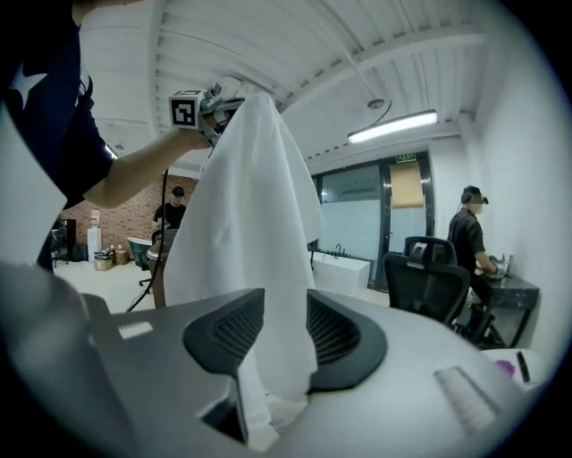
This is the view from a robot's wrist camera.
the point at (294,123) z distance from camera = 6.5 feet
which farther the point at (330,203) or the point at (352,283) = the point at (330,203)
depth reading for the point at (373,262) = 7.8 feet
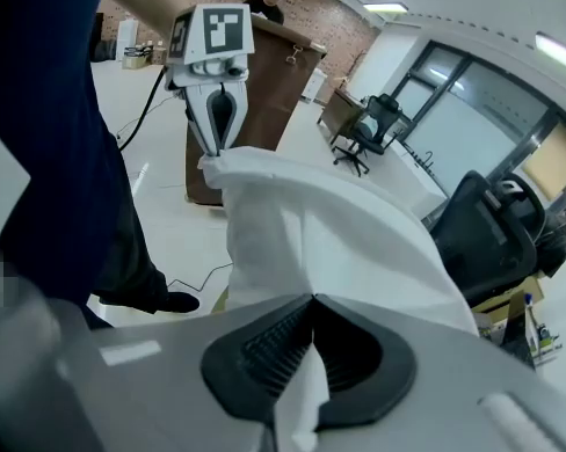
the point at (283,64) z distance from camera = 1.5 feet
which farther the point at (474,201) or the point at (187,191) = the point at (187,191)
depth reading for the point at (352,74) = 10.1 feet
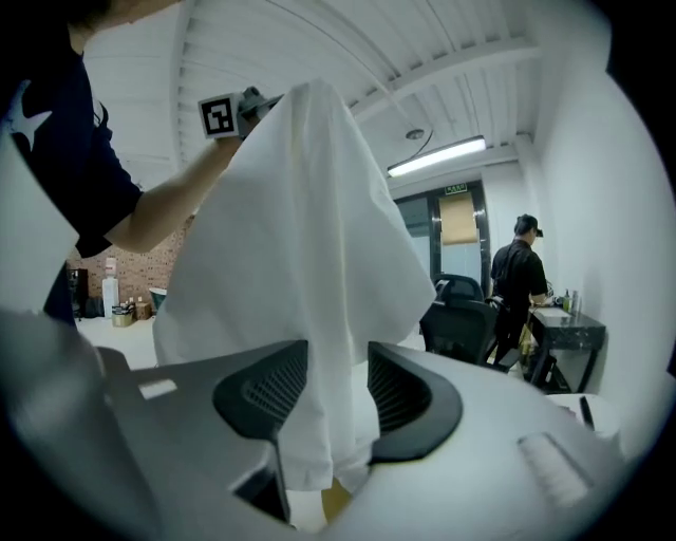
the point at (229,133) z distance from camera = 0.6 feet
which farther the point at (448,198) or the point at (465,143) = the point at (448,198)
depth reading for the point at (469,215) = 6.9 feet
